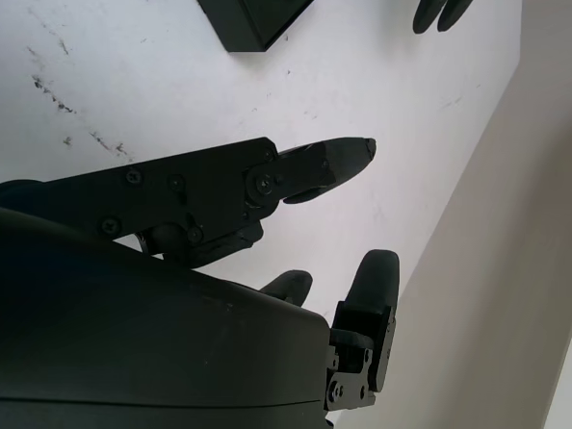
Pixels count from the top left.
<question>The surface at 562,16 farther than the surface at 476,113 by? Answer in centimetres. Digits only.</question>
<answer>42.0</answer>
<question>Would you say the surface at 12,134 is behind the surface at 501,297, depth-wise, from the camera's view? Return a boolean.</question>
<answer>false</answer>
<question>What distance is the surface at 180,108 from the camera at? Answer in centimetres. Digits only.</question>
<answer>25.8</answer>
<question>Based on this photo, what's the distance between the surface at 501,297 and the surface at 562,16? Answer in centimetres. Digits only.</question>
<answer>96.5</answer>
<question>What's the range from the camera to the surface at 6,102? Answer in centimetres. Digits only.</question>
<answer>18.8</answer>
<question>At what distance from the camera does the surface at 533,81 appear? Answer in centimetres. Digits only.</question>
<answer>118.6</answer>
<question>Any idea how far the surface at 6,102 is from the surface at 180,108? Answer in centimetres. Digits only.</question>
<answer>9.6</answer>
